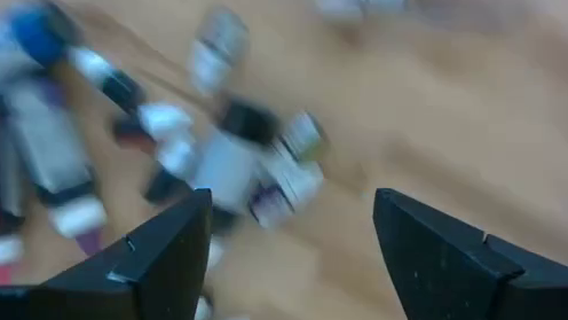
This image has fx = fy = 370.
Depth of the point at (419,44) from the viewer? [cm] 22.5 centimetres.
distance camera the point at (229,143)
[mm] 202 millimetres.
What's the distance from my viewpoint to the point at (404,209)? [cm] 9.0 centimetres.
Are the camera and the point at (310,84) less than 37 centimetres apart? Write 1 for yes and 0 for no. 1
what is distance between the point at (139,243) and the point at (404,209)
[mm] 60 millimetres.
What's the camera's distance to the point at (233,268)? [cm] 24.2 centimetres.
